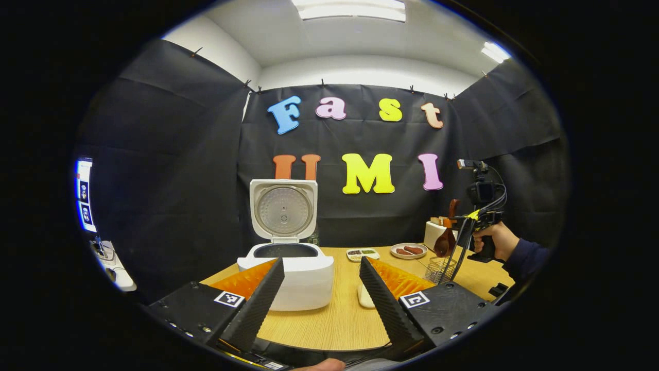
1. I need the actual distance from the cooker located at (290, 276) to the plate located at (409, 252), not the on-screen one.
About 64.0 centimeters
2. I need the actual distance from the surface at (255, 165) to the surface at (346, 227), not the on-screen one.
About 74.4 centimeters
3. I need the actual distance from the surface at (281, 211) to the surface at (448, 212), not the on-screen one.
About 101.7 centimeters
